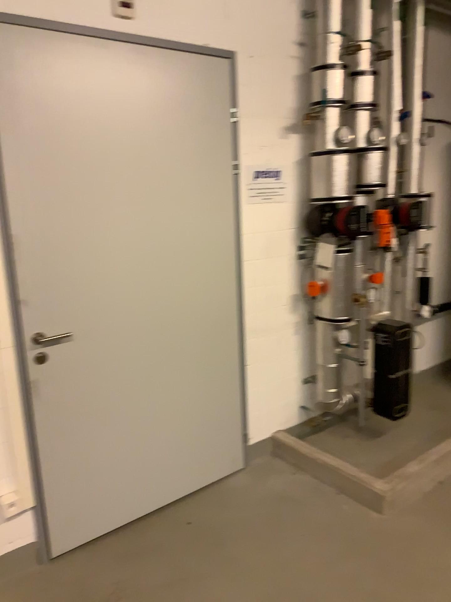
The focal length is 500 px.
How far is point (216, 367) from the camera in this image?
2.69m

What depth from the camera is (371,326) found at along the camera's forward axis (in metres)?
3.08

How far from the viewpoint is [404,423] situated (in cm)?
340

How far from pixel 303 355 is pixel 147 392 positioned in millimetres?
1118

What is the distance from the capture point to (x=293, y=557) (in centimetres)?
219

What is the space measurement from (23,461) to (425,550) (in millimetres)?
1774

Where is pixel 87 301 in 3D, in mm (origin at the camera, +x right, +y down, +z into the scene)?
(-598, 29, 2176)

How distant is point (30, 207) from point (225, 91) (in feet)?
3.76

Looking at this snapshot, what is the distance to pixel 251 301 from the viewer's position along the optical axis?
9.17 ft

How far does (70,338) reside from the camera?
2148 millimetres

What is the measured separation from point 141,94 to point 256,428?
1922 mm

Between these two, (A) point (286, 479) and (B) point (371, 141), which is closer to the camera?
(A) point (286, 479)

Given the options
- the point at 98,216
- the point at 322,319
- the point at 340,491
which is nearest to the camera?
the point at 98,216

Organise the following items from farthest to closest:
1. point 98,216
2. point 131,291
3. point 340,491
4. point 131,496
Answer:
point 340,491
point 131,496
point 131,291
point 98,216

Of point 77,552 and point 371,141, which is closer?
point 77,552

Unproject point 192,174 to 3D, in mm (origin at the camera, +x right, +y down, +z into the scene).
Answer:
(-155, -585, 2436)

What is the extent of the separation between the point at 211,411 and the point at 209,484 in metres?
0.41

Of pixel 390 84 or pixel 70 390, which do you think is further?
pixel 390 84

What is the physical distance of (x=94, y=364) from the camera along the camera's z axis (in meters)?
2.24

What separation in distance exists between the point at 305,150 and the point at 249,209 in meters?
0.55

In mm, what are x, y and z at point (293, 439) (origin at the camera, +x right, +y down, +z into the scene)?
(408, 857, 2955)

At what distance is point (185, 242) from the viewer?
246 cm

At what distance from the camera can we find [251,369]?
2.87 meters
